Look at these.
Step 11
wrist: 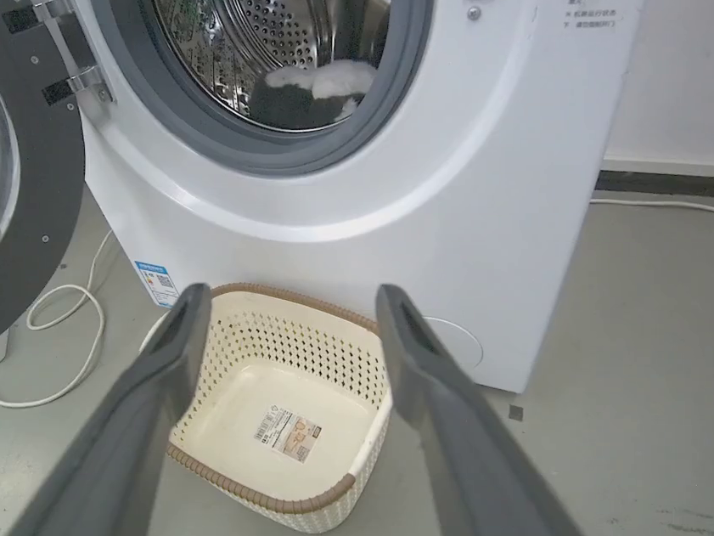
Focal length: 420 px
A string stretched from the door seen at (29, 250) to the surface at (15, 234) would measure 0.025 m.
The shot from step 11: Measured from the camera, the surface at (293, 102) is 0.555 m away.
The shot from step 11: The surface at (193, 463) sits 0.385 m from the camera.
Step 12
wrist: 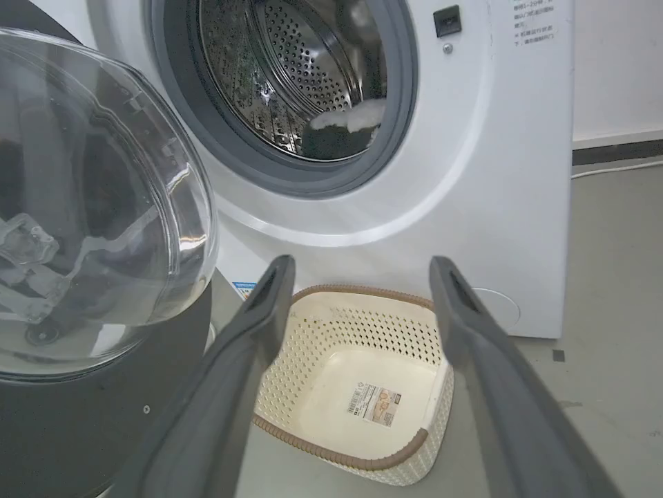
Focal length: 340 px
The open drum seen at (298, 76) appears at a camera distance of 0.734 m.
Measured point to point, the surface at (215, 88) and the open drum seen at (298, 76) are 0.279 m apart.
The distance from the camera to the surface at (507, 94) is 0.297 m.
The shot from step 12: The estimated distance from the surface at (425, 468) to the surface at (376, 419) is 0.126 m.
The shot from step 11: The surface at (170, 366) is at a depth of 0.079 m.
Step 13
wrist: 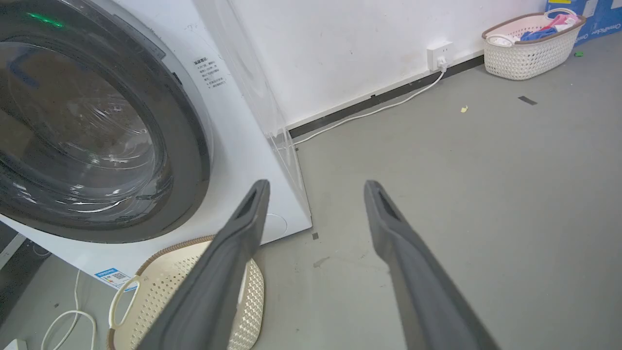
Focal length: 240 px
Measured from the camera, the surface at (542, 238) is 0.472 m away.
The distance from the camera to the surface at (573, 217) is 0.475 m.
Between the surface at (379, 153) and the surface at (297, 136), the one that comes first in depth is the surface at (379, 153).
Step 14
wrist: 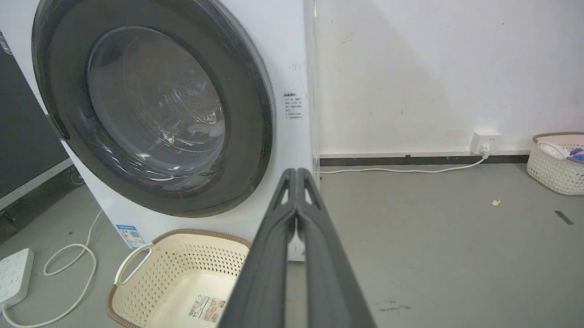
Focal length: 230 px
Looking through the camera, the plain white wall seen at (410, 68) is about 0.833 m away.
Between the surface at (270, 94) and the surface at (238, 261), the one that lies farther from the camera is the surface at (238, 261).
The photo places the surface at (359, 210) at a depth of 0.817 m.
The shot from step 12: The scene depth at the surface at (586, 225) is 0.665 m.
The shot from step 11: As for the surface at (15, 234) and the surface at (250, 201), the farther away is the surface at (250, 201).
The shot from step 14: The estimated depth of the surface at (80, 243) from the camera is 0.807 m.
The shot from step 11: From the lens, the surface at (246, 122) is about 0.522 m away.
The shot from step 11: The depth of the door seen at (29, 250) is 0.400 m.
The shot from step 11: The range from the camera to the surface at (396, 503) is 0.501 m.
